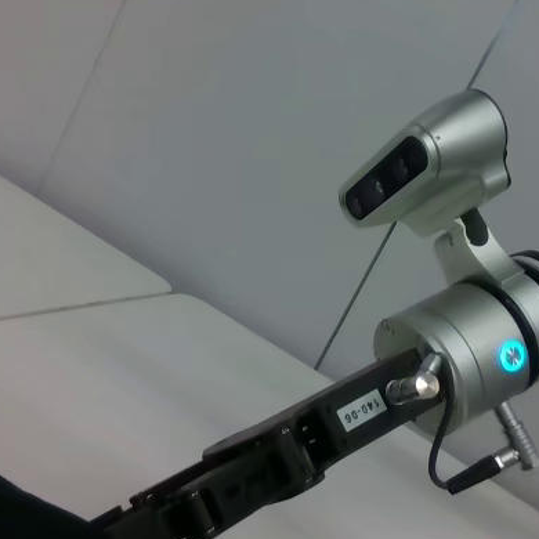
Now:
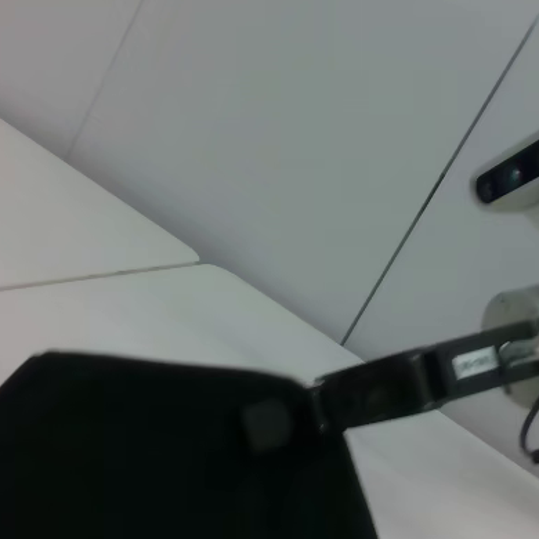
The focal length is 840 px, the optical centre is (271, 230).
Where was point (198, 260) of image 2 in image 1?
[170, 290]
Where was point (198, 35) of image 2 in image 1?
[163, 67]
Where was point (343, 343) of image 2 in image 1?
[317, 367]
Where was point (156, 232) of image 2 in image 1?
[128, 264]
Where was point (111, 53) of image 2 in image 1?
[77, 88]
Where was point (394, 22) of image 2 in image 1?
[354, 49]
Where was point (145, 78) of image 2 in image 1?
[112, 111]
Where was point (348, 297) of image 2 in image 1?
[321, 320]
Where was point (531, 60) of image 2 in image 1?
[488, 80]
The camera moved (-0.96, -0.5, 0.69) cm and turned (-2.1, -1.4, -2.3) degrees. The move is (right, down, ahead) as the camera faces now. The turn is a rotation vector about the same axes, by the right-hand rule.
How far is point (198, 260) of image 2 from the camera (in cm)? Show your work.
In image 1: (170, 290)
Lens distortion: small
With the camera's turn undone = (170, 290) rotated by (2.1, 1.4, 2.3) degrees = (189, 255)
Parallax in x = 189 - 198 = -9 px, too small to triangulate
Depth ≈ 86.8 cm
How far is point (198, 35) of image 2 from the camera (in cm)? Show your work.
In image 1: (163, 67)
Lens distortion: small
With the camera's turn undone = (163, 67) rotated by (2.1, 1.4, 2.3) degrees = (190, 31)
Parallax in x = 190 - 198 = -8 px, too small to triangulate
Depth ≈ 90.7 cm
